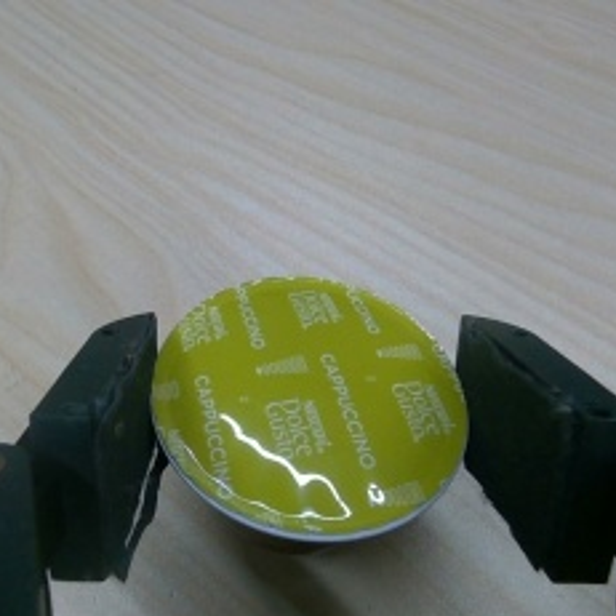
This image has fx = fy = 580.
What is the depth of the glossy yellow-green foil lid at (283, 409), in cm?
8.4
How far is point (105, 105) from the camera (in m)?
0.194
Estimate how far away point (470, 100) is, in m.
0.188
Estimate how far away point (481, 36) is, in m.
0.205
